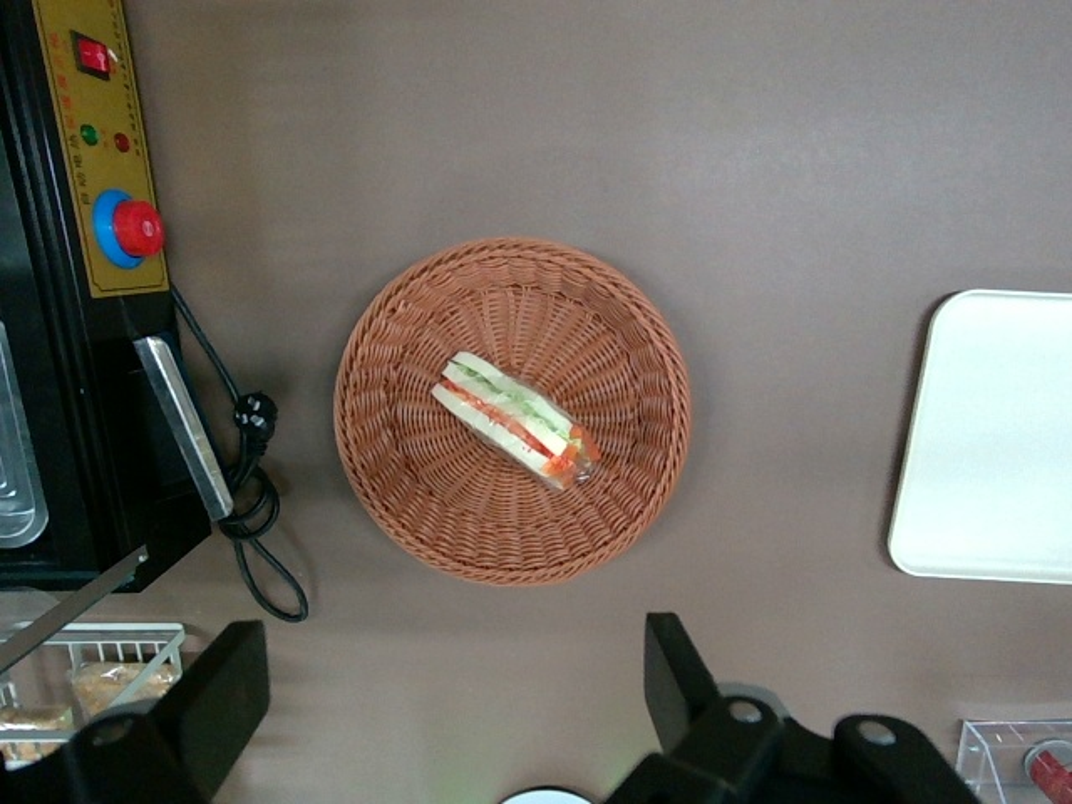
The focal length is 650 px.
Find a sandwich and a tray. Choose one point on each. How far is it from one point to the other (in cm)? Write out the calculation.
Sandwich: at (515, 421), depth: about 48.3 cm
Tray: at (987, 436), depth: about 57.3 cm
Gap across the image: about 41.6 cm
Depth gap = 57.3 - 48.3 = 9.0 cm
Distance = sqrt(gap across the image^2 + depth gap^2) = sqrt(41.6^2 + 9.0^2) = 42.6 cm
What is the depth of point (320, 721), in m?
0.671
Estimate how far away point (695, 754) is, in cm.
9.4
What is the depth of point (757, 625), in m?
0.629
